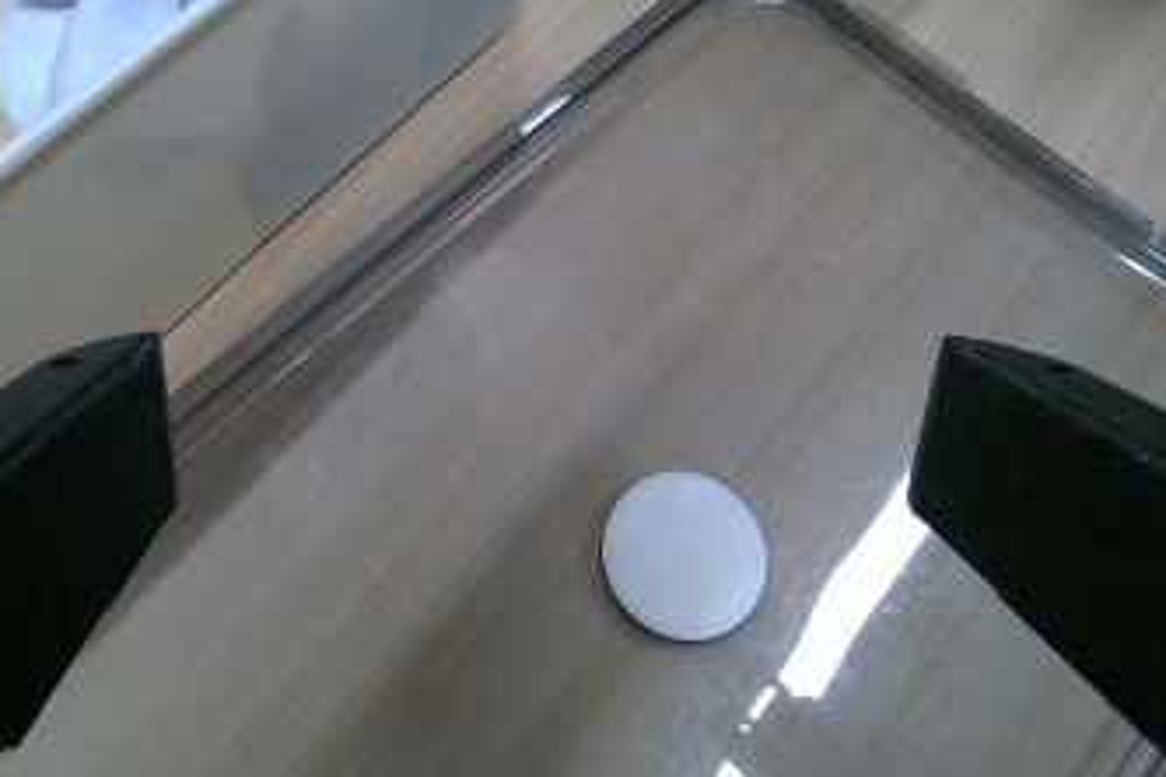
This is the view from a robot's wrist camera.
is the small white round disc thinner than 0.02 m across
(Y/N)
N.

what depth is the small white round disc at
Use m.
Roughly 0.164 m.

